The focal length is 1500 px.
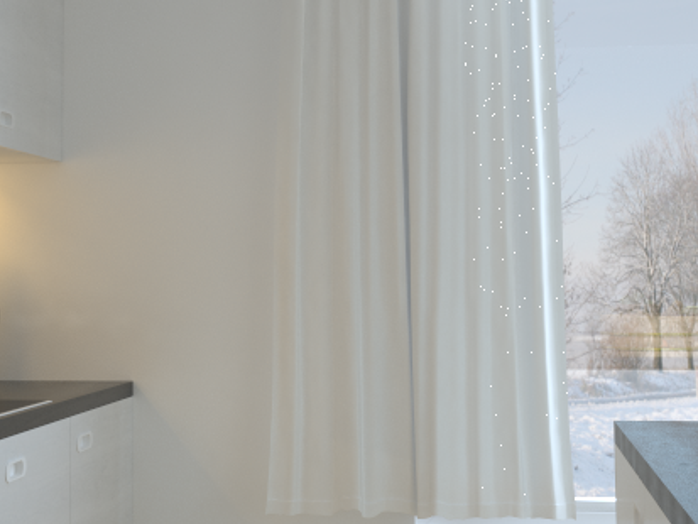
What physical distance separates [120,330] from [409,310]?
31.2 inches

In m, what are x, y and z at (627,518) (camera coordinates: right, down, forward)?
(0.48, 0.44, 2.65)

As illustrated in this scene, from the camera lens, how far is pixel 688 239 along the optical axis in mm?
4014

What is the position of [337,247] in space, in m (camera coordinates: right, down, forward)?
(-0.03, -0.04, 3.93)

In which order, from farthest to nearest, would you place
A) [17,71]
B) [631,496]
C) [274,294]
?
[274,294] > [17,71] > [631,496]

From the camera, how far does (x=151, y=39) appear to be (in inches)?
160

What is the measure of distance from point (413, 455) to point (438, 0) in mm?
1181

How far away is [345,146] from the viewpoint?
3929mm

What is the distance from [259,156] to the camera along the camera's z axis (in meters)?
4.04

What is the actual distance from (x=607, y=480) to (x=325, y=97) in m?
1.26

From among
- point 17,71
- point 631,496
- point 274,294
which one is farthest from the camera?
point 274,294

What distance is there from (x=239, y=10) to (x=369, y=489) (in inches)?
52.1

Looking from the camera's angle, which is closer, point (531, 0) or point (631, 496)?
point (631, 496)

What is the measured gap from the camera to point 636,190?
403 centimetres

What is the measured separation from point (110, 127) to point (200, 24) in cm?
38

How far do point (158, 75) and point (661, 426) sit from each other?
1.86 metres

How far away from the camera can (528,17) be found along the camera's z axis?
3892 mm

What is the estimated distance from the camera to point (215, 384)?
404 centimetres

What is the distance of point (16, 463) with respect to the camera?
123 inches

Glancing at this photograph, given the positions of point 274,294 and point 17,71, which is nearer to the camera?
point 17,71

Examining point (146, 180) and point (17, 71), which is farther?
point (146, 180)

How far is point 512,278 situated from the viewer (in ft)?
12.7

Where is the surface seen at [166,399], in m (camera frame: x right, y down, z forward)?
(-0.49, 0.37, 4.06)
